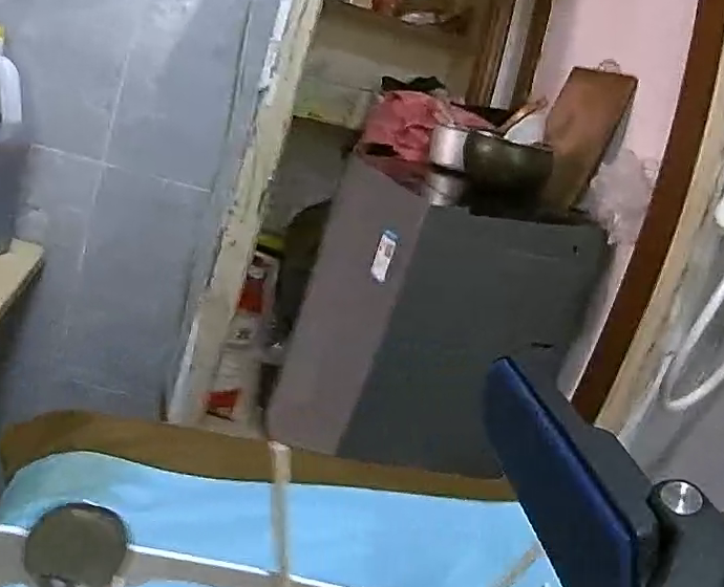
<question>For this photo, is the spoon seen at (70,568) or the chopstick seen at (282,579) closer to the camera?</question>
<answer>the spoon</answer>
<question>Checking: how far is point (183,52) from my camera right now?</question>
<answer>67.5cm</answer>
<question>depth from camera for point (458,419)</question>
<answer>141.5cm</answer>
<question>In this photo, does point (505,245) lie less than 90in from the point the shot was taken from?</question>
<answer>yes</answer>
